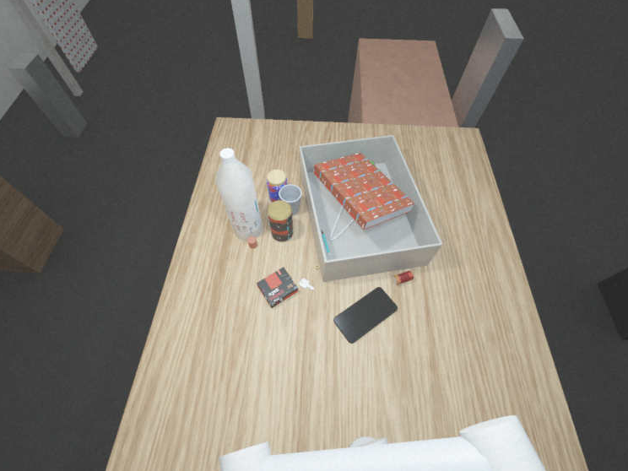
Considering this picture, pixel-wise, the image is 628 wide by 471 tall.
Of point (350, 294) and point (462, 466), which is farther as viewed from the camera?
point (350, 294)

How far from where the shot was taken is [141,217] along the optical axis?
6.877 ft

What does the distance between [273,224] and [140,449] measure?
57.7 cm

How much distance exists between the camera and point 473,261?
3.068ft

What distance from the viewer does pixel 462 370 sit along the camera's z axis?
785 mm

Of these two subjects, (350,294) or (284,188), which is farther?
(284,188)

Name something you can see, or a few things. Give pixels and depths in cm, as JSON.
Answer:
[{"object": "jar", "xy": [275, 183], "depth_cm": 93.8}, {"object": "box", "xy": [278, 287], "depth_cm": 85.3}, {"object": "can", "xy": [280, 220], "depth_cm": 85.3}, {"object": "battery", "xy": [403, 278], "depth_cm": 87.6}]

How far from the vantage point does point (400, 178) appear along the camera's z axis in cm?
100.7

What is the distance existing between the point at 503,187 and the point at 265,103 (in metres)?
1.939

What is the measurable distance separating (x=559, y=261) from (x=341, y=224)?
1.728 m

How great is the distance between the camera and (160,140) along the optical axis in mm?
2461

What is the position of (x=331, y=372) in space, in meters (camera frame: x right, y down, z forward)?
(0.040, 0.323, 0.775)

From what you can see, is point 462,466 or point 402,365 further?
point 402,365

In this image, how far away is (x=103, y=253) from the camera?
195.5 cm

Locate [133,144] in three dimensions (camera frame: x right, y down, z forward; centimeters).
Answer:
(-137.6, -69.3, 243.3)

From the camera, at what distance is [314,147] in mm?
997

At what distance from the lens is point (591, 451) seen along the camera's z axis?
150.7 centimetres

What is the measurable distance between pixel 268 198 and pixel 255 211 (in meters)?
0.178
